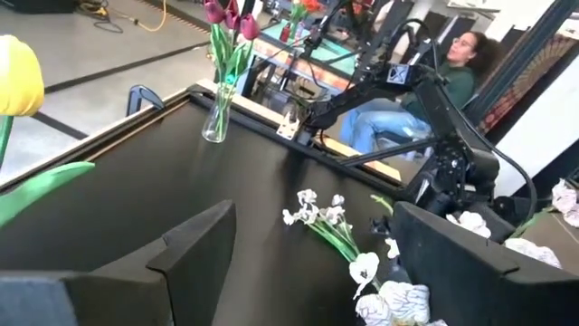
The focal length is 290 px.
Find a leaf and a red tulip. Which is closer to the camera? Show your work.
Leaf: at (51, 179), depth ≈ 17.3 cm
Red tulip: at (250, 27), depth ≈ 55.3 cm
Depths: 17.3 < 55.3
Answer: leaf
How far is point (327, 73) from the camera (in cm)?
179.8
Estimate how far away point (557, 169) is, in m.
2.089
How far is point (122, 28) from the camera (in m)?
3.352
